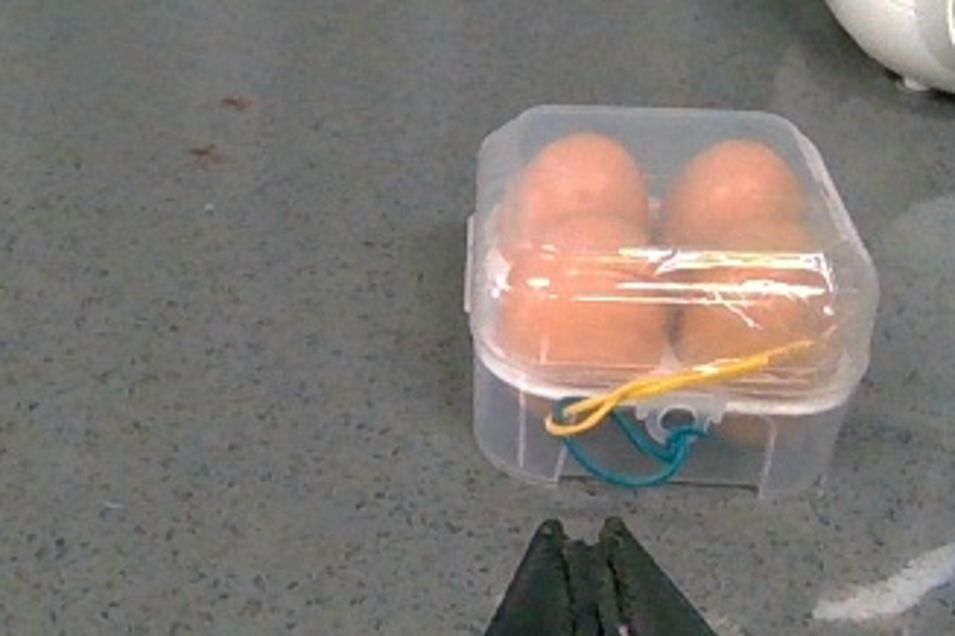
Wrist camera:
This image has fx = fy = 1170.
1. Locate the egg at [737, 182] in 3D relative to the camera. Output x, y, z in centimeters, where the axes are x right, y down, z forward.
7.4, -3.6, 30.9
